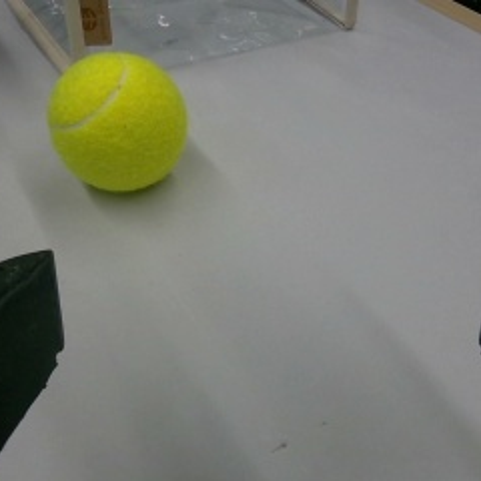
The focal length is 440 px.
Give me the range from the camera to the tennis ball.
0.18 meters.
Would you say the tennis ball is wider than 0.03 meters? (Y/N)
Y.
